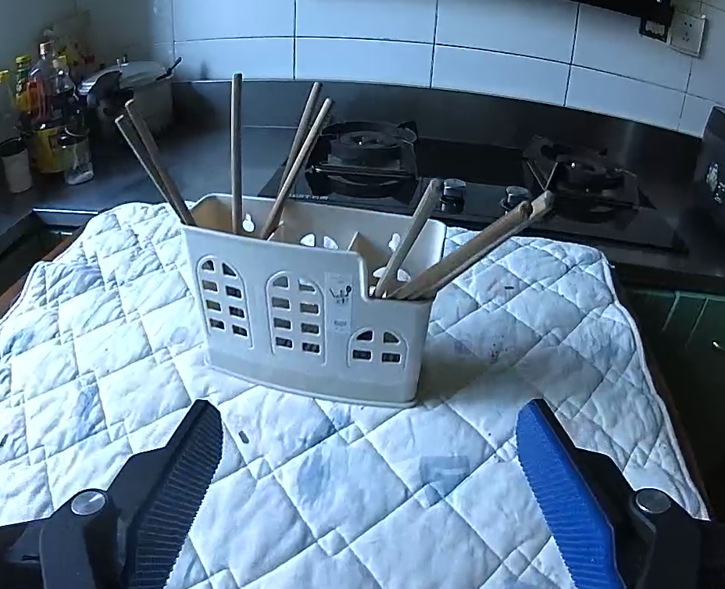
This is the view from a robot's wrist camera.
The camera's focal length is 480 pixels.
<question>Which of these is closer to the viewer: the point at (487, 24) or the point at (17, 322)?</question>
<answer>The point at (17, 322)</answer>
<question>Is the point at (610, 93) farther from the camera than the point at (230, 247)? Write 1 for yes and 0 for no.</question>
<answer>1</answer>
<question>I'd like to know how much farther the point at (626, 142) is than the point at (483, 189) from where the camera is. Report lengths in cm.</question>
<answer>17.2 centimeters</answer>
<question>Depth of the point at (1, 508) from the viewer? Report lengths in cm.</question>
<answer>26.5 centimeters</answer>
